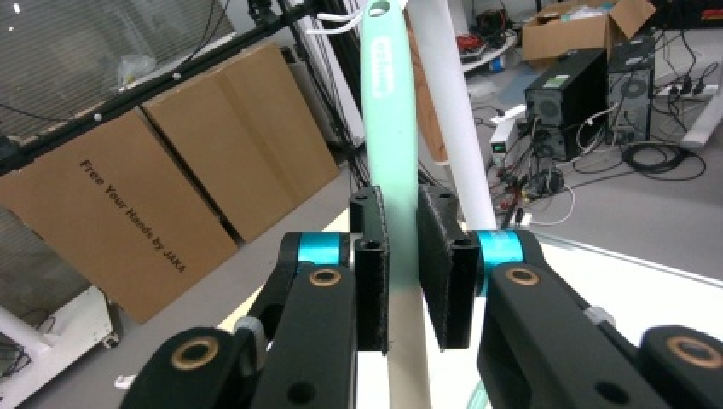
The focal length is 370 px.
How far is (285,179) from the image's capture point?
7.231ft

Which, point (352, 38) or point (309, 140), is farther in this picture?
point (309, 140)

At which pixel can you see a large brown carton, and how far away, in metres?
(120, 224), 1.749 metres

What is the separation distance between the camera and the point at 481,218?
0.237m

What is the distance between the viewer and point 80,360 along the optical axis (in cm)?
187.9

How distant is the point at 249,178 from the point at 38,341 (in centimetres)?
135.8

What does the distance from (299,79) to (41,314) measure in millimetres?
2122

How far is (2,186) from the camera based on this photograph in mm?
1475

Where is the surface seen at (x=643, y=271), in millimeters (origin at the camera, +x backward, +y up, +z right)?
(-471, -88, 362)

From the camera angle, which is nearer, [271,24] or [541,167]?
[271,24]

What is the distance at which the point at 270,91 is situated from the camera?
2.018 m

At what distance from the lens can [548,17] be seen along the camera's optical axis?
2.441m

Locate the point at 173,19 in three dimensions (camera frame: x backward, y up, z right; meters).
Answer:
(-2.138, 1.071, -1.096)

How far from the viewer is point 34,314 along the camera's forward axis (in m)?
2.241

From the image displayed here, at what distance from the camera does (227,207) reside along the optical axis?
2041mm

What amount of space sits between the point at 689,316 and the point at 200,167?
194.0 cm

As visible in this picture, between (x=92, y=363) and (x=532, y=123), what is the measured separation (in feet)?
7.932

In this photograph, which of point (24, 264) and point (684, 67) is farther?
point (24, 264)
